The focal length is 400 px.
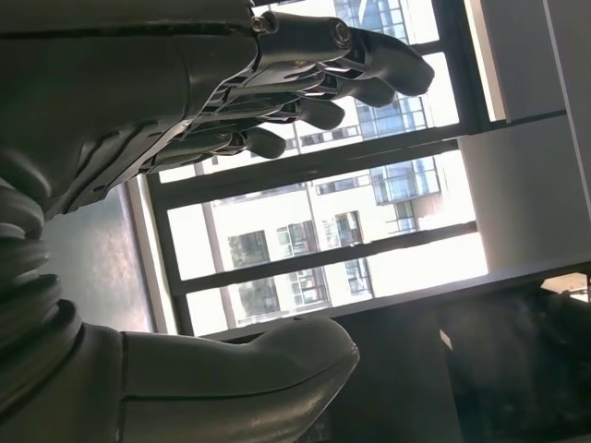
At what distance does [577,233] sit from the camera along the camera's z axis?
1.83 meters

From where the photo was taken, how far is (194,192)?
7.144ft

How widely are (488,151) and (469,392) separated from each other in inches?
74.59

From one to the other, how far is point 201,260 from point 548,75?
6.640 feet

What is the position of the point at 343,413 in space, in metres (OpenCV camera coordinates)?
(0.038, 0.149, 0.304)

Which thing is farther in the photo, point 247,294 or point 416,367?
point 247,294

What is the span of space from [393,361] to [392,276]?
6.102ft

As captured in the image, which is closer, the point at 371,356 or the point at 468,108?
the point at 371,356

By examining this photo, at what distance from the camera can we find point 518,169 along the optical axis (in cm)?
190.4

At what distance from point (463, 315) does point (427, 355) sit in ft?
0.14

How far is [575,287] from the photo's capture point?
302mm

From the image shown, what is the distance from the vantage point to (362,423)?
0.30 metres

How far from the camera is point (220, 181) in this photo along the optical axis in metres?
2.17

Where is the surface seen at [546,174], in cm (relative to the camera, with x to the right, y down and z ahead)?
(123.4, -23.0, 188.3)

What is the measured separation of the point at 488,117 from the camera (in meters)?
1.98

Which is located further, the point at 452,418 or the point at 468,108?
the point at 468,108

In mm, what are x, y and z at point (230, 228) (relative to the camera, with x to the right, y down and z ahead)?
(-353, 38, 2205)

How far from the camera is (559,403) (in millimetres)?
296

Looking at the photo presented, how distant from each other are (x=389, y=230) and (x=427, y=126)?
1.918 feet

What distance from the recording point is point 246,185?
215.4cm

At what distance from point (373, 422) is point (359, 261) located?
1.84 m
